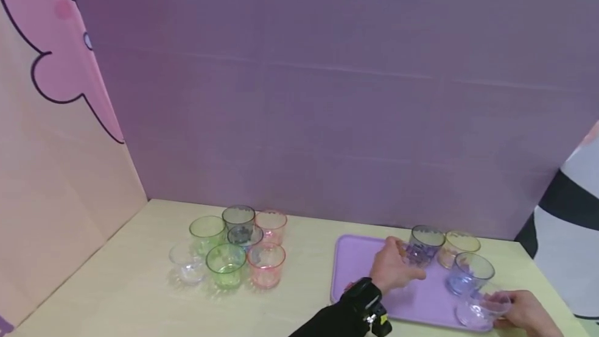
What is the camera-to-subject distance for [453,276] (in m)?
0.579

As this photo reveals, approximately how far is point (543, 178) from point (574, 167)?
0.088 meters

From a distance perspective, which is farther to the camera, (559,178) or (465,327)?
(559,178)

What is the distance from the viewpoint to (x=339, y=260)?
24.46 inches

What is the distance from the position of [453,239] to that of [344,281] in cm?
27.0

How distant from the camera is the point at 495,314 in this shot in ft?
1.554

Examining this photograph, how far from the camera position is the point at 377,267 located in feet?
1.623

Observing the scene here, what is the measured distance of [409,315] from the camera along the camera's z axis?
1.718ft

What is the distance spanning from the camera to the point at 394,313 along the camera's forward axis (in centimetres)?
52.4

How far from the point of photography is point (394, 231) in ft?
2.568

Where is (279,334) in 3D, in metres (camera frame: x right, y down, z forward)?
(-0.034, 0.316, 0.483)

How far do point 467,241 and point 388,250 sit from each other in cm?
22.8

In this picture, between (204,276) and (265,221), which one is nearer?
(204,276)

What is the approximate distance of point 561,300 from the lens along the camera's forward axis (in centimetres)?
57.8

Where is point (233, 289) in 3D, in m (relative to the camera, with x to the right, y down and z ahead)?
(-0.129, 0.262, 0.560)

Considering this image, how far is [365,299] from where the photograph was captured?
0.432 metres

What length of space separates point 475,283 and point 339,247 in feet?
0.927

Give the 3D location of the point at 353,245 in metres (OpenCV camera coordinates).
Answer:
(0.125, 0.198, 0.654)

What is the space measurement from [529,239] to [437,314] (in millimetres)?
379

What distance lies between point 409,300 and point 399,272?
119 mm
